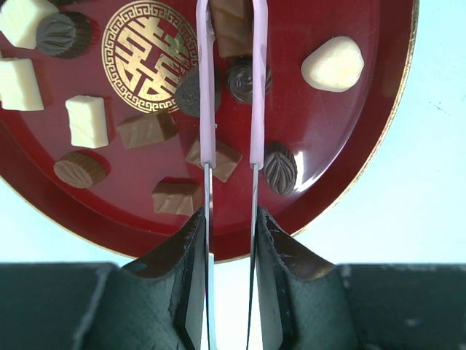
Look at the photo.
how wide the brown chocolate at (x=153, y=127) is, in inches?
Close to 0.8 inches.
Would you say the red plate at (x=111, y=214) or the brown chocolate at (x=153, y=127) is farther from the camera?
The red plate lies farther out.
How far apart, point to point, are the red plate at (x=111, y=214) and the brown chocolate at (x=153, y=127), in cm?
I'd say 10.3 centimeters.
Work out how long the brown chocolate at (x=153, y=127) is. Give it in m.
It measures roughly 0.038 meters.
